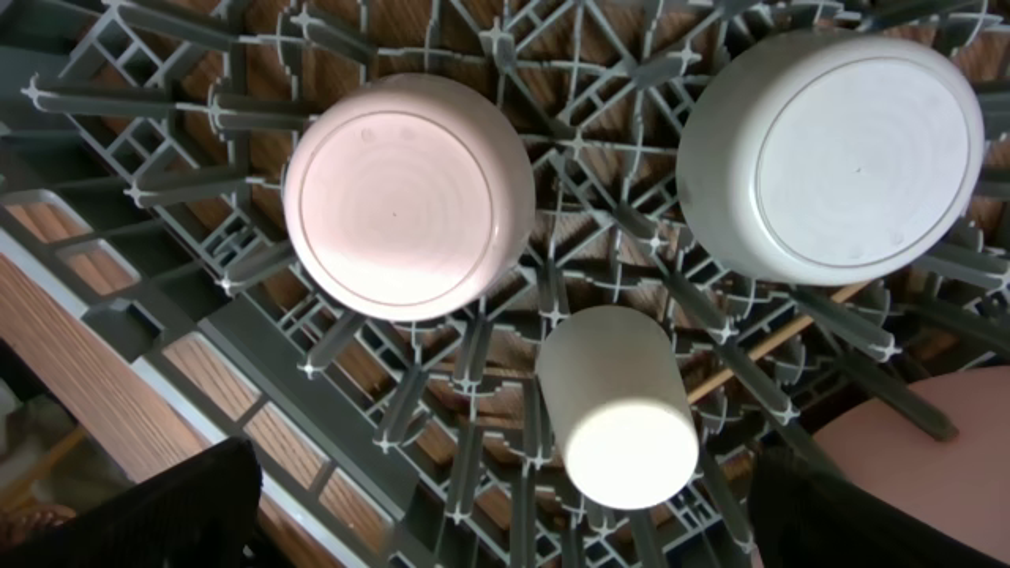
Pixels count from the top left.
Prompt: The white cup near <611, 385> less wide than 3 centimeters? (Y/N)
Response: N.

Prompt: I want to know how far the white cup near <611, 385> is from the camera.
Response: 8.5 inches.

